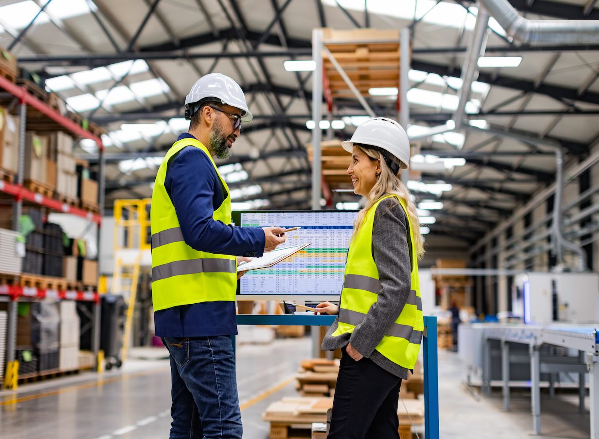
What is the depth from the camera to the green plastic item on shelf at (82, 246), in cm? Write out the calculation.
Edges: (81, 238), (83, 257)
Real size parallel to the image plane ≈ 33.1 cm
Size in the image = √((83 − 81)² + (257 − 238)²) = 19 px
Focal length ≈ 580 px
Distance = focal length × real size / size in the image = 580 × 33.1 / 19 = 1010.4 cm
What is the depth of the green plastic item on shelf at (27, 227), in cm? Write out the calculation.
Edges: (24, 214), (24, 237)
Real size parallel to the image plane ≈ 33.1 cm
Size in the image = 237 − 214 = 23 px
Distance = focal length × real size / size in the image = 580 × 33.1 / 23 = 834.7 cm
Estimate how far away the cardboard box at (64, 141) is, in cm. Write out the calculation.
Edges: (65, 133), (65, 154)
Real size parallel to the image plane ≈ 33.2 cm
Size in the image = 154 − 133 = 21 px
Distance = focal length × real size / size in the image = 580 × 33.2 / 21 = 917.0 cm
